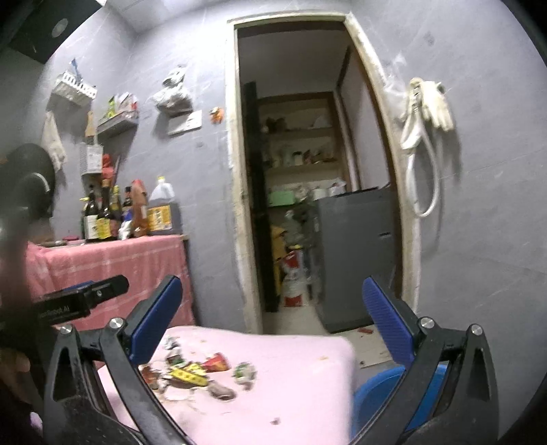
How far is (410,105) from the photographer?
1.934 ft

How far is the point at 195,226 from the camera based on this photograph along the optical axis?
0.826m

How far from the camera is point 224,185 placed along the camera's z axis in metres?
0.820

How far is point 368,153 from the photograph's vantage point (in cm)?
149.0

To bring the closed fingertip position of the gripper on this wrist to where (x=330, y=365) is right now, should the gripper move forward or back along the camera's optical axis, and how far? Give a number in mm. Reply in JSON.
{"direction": "forward", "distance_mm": 155}

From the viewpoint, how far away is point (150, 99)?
862 mm

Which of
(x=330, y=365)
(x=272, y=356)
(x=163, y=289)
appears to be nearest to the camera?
(x=163, y=289)

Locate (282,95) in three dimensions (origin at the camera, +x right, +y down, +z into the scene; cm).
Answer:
(13.3, -133.8, 203.1)

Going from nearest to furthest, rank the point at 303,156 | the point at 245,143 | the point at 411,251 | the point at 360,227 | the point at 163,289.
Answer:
the point at 163,289, the point at 411,251, the point at 245,143, the point at 360,227, the point at 303,156

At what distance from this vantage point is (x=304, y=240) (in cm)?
175.2

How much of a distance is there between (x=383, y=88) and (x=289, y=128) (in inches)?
57.09

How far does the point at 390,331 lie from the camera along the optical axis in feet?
0.245

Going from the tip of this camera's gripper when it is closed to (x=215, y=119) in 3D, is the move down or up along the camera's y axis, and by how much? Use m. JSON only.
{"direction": "up", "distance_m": 0.460}

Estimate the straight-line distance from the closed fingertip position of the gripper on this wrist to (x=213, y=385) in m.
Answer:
0.259

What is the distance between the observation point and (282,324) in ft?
4.541

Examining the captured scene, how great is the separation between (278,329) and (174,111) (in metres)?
1.447

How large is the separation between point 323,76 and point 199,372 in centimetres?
236.3

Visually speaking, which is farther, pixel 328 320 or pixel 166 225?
pixel 328 320

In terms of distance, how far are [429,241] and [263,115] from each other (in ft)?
6.660

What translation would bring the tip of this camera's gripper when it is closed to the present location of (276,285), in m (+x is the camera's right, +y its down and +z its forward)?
(0.048, 0.511, 1.524)

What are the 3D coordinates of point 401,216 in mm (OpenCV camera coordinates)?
(572, -7, 796)

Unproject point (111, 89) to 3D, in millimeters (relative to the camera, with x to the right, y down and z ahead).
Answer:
(-1060, -853, 899)

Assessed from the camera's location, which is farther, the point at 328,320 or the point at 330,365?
the point at 328,320

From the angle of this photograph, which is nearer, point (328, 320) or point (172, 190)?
point (172, 190)

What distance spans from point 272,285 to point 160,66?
1.739 metres

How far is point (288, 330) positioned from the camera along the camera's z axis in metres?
1.292

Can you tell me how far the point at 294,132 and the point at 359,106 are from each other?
0.803 metres
